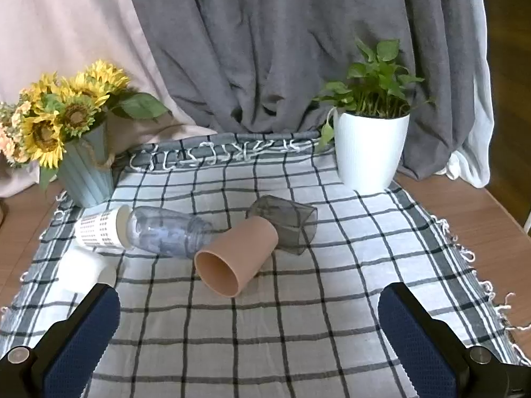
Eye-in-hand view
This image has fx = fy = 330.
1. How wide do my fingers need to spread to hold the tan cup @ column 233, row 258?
roughly 2.6 in
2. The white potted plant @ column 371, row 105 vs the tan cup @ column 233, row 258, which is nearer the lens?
the tan cup
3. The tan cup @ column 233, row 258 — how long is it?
roughly 4.7 in
